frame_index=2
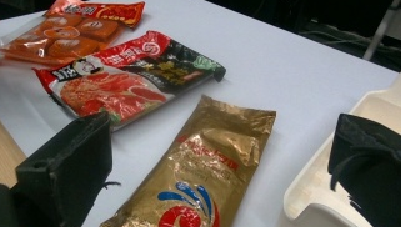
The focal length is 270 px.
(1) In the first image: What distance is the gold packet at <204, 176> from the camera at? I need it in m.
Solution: 0.238
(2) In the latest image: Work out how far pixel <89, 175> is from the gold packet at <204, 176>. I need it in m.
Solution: 0.170
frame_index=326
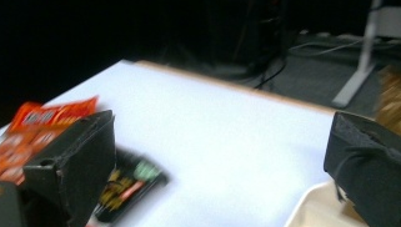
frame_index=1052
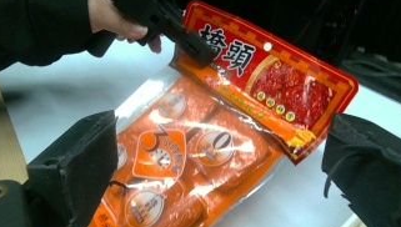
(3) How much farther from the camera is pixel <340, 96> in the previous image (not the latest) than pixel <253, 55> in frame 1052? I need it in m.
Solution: 1.176
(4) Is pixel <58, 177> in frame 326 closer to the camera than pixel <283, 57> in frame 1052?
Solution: yes
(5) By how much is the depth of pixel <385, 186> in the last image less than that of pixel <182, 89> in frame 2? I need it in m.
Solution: 0.268
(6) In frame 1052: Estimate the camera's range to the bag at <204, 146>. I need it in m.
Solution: 0.243
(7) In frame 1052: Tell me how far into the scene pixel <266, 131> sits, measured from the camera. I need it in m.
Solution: 0.243
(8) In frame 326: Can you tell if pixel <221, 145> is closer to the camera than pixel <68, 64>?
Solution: yes
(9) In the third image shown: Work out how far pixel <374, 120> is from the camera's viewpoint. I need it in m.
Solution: 0.398
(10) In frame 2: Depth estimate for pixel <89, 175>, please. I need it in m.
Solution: 0.076
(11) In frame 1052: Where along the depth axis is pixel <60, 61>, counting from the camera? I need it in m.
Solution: 0.468
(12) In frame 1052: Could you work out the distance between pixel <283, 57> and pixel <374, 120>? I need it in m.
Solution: 0.234
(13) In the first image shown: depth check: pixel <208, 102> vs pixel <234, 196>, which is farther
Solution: pixel <208, 102>
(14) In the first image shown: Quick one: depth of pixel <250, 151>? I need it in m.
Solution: 0.270
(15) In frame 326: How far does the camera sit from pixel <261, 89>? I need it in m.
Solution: 1.663
